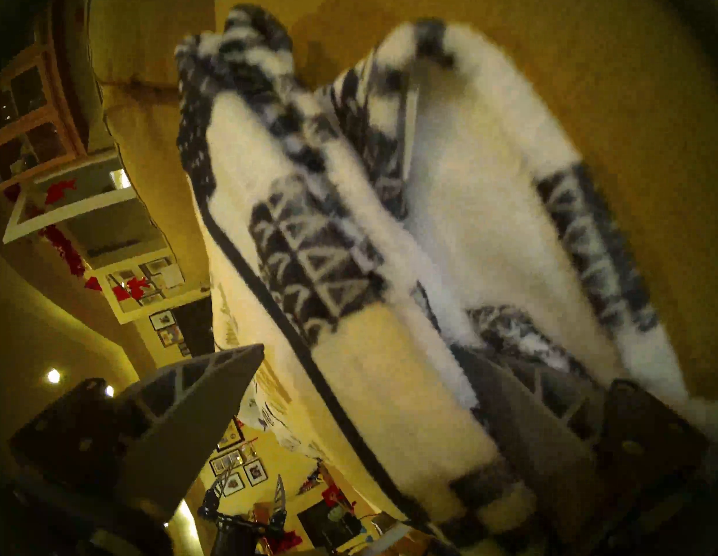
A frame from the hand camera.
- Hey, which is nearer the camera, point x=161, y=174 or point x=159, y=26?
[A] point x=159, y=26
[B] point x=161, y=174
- [A]
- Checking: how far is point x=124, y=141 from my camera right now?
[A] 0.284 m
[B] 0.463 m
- [B]
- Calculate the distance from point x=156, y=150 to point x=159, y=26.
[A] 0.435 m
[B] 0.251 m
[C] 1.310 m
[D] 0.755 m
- [B]
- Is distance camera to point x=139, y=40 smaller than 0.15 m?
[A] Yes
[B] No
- [B]
